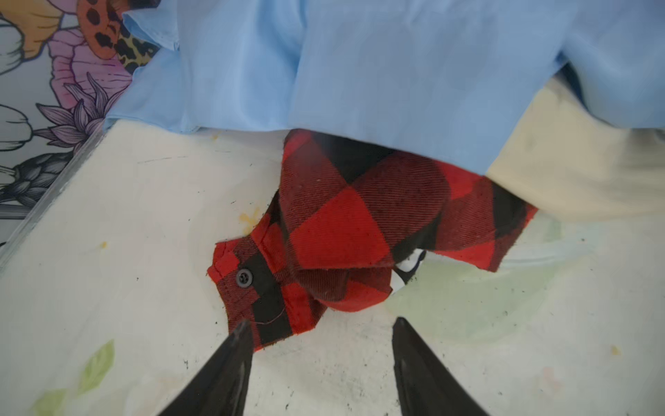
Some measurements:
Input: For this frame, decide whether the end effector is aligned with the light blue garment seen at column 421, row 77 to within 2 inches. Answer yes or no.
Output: no
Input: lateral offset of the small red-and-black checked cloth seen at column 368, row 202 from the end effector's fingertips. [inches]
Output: right 0.9
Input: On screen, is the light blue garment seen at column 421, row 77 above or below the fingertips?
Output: above
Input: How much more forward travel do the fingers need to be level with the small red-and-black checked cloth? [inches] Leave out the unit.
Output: 1.5
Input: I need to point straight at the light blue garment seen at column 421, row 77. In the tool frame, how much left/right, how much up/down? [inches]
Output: right 1.5, up 3.4
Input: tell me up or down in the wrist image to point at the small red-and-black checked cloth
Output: up
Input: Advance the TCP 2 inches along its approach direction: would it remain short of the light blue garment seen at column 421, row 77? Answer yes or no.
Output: no
